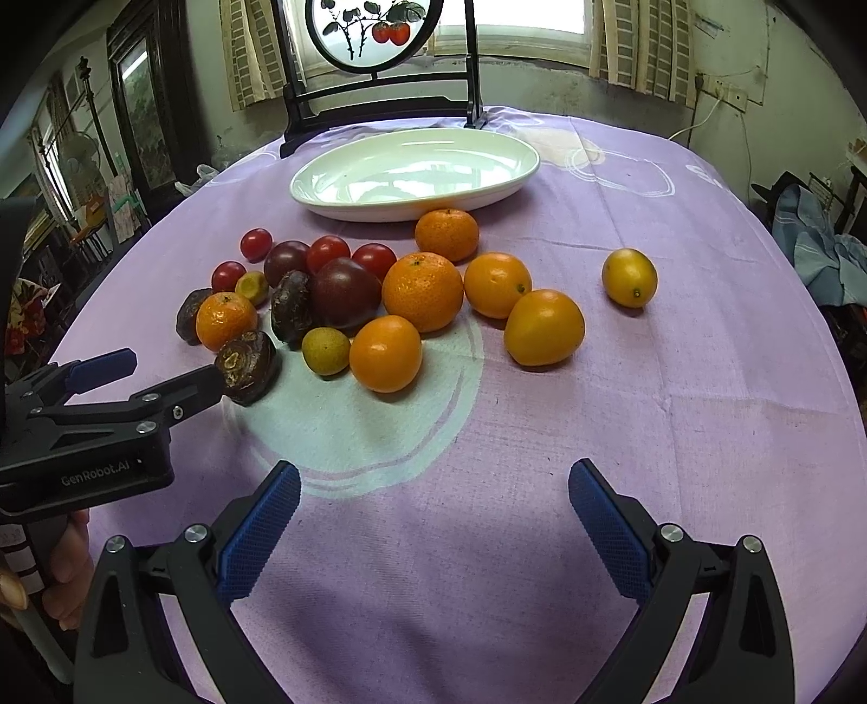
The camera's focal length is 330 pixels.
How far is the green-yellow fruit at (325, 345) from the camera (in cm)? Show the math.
Physical size ≈ 2.5 cm
Endpoints: (325, 327), (325, 376)
Size in the image = 376 - 327 = 49 px
Depth = focal length * physical size / size in the image = 330 * 2.5 / 49 = 16.8 cm
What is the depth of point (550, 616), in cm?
9.8
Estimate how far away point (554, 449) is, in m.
0.14
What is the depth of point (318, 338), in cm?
16.6
